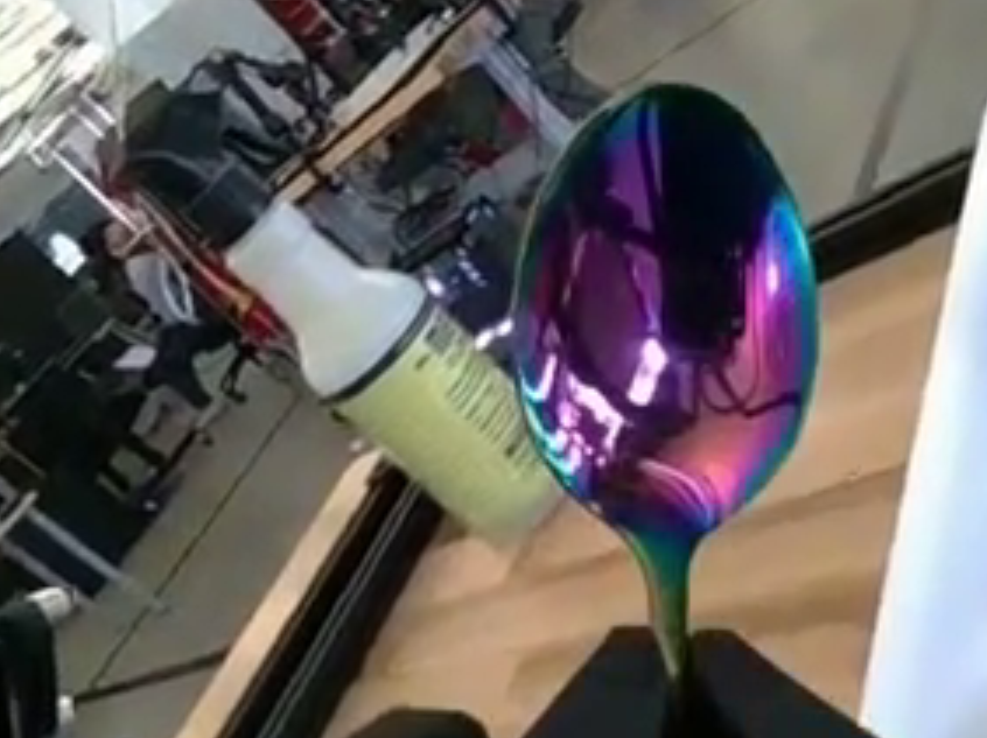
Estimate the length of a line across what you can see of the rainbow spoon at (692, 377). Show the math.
Real span ≈ 2.9 cm
Edges: (516, 377), (813, 377)
Span in pixels = 813 − 516 = 297 px
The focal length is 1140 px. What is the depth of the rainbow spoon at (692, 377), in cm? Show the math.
Depth = focal length × real span / span in pixels = 1140 × 2.9 / 297 = 11.1 cm
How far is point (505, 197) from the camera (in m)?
3.718
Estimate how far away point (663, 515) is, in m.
0.107
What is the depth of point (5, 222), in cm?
489.9
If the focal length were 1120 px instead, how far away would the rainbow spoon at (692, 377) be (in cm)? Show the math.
Depth = focal length × real span / span in pixels = 1120 × 2.9 / 297 = 10.9 cm
